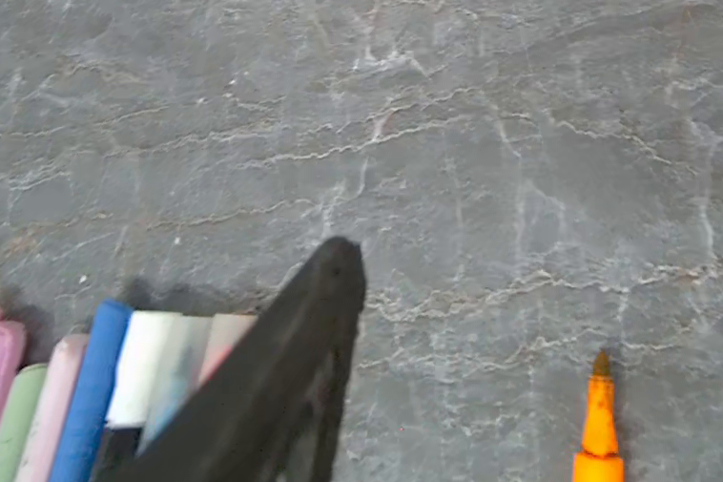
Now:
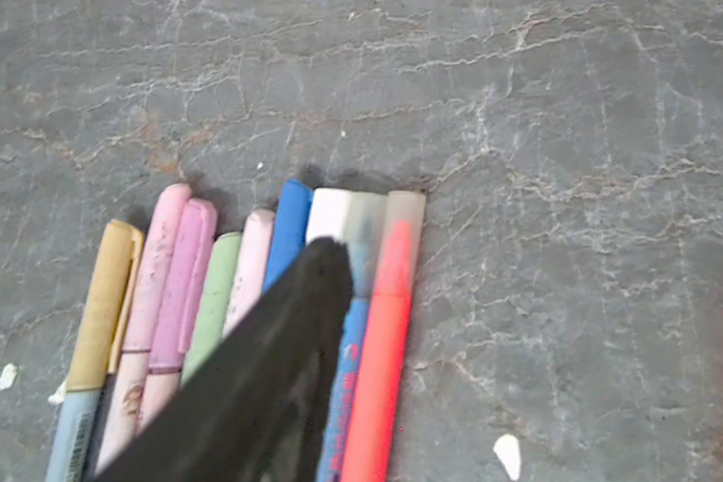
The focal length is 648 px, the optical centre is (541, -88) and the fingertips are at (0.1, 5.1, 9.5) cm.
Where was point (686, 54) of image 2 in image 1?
[551, 147]
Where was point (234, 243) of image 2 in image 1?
[37, 378]
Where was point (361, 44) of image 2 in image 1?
[207, 135]
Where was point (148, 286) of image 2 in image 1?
out of view
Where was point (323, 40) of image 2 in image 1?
[167, 130]
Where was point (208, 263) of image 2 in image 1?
[5, 403]
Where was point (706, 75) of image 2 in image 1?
[571, 172]
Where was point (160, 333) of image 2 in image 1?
out of view
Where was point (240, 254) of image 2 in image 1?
[42, 391]
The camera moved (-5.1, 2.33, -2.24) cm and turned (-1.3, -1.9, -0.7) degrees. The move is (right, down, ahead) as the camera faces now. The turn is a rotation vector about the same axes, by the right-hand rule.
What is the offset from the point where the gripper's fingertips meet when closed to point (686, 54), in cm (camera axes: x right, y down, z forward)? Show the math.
Match in image 1: (551, 147)
Lens distortion: small
Corrected for the turn = (551, 147) rotated by (1.3, 1.9, 0.7) degrees = (570, 131)
Disparity in x = 570 - 686 = -116 px
Pixels from centre = 570 - 541 = 29 px
Depth = (focal length · move right - pixels from centre · move ahead) / disparity = (648 · (-5.1) - 29 · (-2.24)) / (-116) = (-3304.8 - (-64.96)) / (-116) = -3239.84 / (-116) = 27.9 cm
Right of the camera ≈ 6.2 cm
Down from the camera ≈ 5.7 cm
Offset = (right, down, depth) - fingertips = (6.2, 5.7, 27.9) - (0.1, 5.1, 9.5) = (6.1, 0.6, 18.4) cm
Between the fingers? no
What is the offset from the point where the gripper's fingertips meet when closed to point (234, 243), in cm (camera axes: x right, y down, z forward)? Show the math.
Match in image 1: (37, 378)
Lens distortion: small
Corrected for the turn = (37, 378) rotated by (1.3, 1.9, 0.7) degrees = (73, 339)
Disparity in x = 73 - 234 = -161 px
Pixels from centre = 73 - 541 = -468 px
Depth = (focal length · move right - pixels from centre · move ahead) / disparity = (648 · (-5.1) - (-468) · (-2.24)) / (-161) = (-3304.8 - 1048.32) / (-161) = -4353.12 / (-161) = 27.0 cm
Right of the camera ≈ -12.9 cm
Down from the camera ≈ 12.9 cm
Offset = (right, down, depth) - fingertips = (-12.9, 12.9, 27.0) - (0.1, 5.1, 9.5) = (-13.0, 7.8, 17.5) cm
Between the fingers? no
